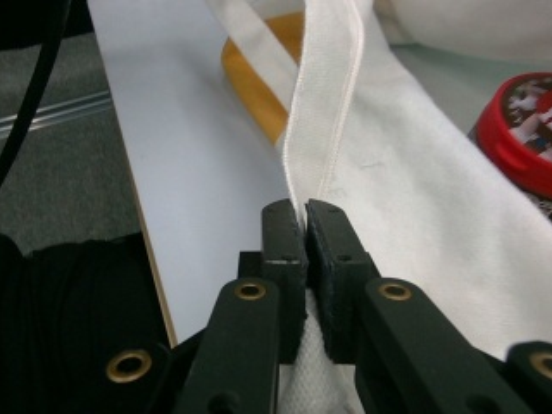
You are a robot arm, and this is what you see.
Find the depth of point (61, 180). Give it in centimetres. 100.2
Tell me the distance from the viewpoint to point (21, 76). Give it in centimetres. 121.6
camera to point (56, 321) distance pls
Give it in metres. 0.275
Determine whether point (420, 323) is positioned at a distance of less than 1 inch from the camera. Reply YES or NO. NO
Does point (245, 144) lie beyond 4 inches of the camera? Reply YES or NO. YES
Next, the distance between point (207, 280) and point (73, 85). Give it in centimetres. 123.8
